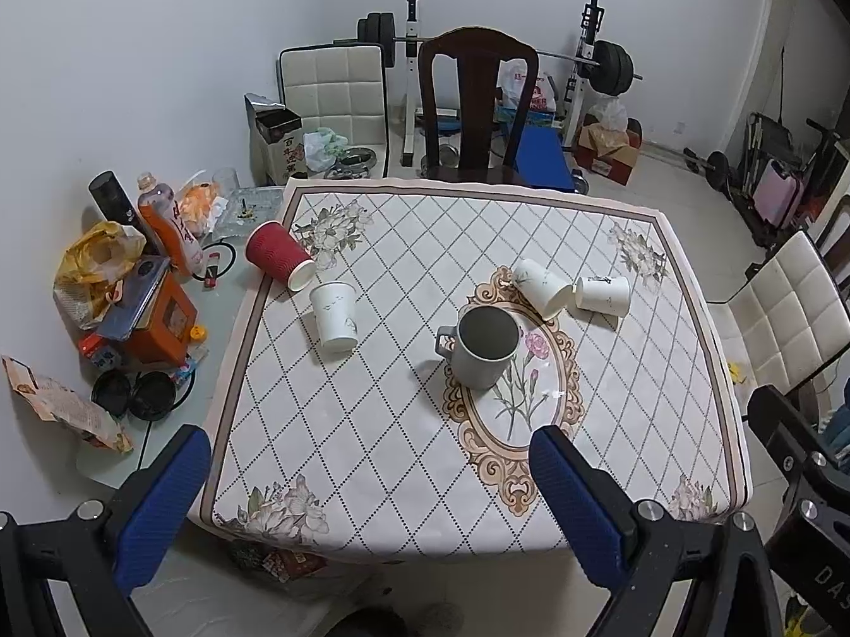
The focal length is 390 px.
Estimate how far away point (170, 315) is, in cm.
55.4
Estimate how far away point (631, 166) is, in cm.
180.0
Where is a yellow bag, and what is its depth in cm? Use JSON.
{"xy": [110, 249], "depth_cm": 52.7}
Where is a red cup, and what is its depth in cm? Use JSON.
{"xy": [275, 252], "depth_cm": 61.5}
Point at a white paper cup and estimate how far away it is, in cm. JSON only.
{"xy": [334, 300], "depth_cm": 55.9}
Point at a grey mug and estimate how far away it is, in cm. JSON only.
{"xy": [489, 334], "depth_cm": 50.1}
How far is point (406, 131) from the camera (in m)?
2.171
